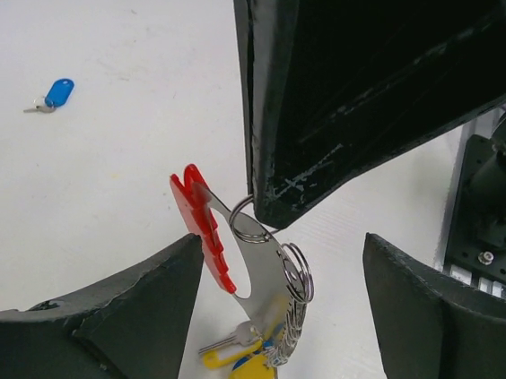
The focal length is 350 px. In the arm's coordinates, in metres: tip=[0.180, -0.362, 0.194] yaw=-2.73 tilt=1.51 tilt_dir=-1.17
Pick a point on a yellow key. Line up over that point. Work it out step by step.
Yellow key: at (252, 376)
Where the gripper would land: (284, 241)
Offset right in the image ≈ -0.002 m
Offset up in the image ≈ -0.027 m
Image right, in the arm's axes = (cos(yaw), sin(yaw)) = (cos(-2.73), sin(-2.73)) = (-0.916, -0.400)
Image up, in the arm's axes = (-sin(yaw), cos(yaw)) = (0.400, -0.916)
Move = offset right · image right + offset up · image up = -0.002 · (-0.916, -0.400) + (-0.027) · (0.400, -0.916) = (-0.009, 0.026) m
Target = tip + move = (0.180, -0.362) + (-0.009, 0.026) = (0.171, -0.336) m
Distance to move = √((-0.009)² + 0.026²) = 0.028 m
Already lined up (within 0.02 m)? 0.028 ≥ 0.02, so no
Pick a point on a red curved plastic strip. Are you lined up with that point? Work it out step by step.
Red curved plastic strip: at (190, 200)
Where the gripper would land: (284, 241)
Offset right in the image ≈ -0.045 m
Offset up in the image ≈ 0.026 m
Image right, in the arm's axes = (cos(yaw), sin(yaw)) = (cos(-2.73), sin(-2.73)) = (-0.916, -0.400)
Image up, in the arm's axes = (-sin(yaw), cos(yaw)) = (0.400, -0.916)
Move = offset right · image right + offset up · image up = -0.045 · (-0.916, -0.400) + 0.026 · (0.400, -0.916) = (0.052, -0.006) m
Target = tip + move = (0.180, -0.362) + (0.052, -0.006) = (0.232, -0.368) m
Distance to move = √(0.052² + (-0.006)²) = 0.052 m
Lined up (within 0.02 m)? 0.052 ≥ 0.02, so no
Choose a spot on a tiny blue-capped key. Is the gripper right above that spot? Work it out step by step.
Tiny blue-capped key: at (61, 90)
Where the gripper would land: (284, 241)
Offset right in the image ≈ -0.244 m
Offset up in the image ≈ 0.264 m
Image right, in the arm's axes = (cos(yaw), sin(yaw)) = (cos(-2.73), sin(-2.73)) = (-0.916, -0.400)
Image up, in the arm's axes = (-sin(yaw), cos(yaw)) = (0.400, -0.916)
Move = offset right · image right + offset up · image up = -0.244 · (-0.916, -0.400) + 0.264 · (0.400, -0.916) = (0.329, -0.144) m
Target = tip + move = (0.180, -0.362) + (0.329, -0.144) = (0.509, -0.506) m
Distance to move = √(0.329² + (-0.144)²) = 0.359 m
Lined up (within 0.02 m)? 0.359 ≥ 0.02, so no
